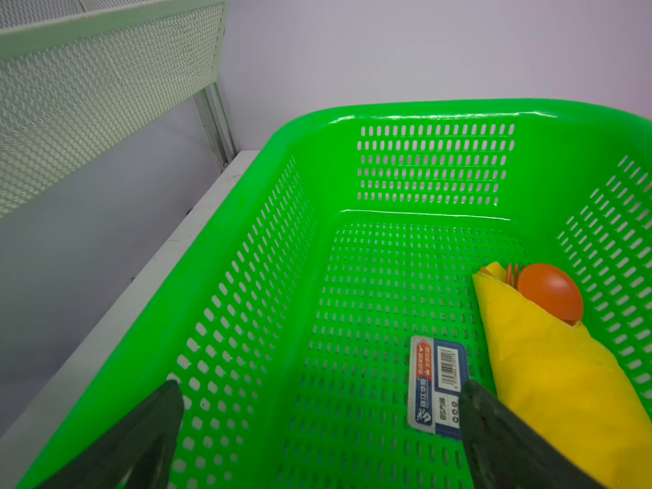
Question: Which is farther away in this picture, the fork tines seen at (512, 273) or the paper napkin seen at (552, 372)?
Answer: fork tines

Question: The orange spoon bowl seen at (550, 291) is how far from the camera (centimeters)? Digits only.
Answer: 20.9

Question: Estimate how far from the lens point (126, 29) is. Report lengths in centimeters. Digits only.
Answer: 12.7

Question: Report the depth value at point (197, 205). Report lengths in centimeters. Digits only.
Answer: 34.8

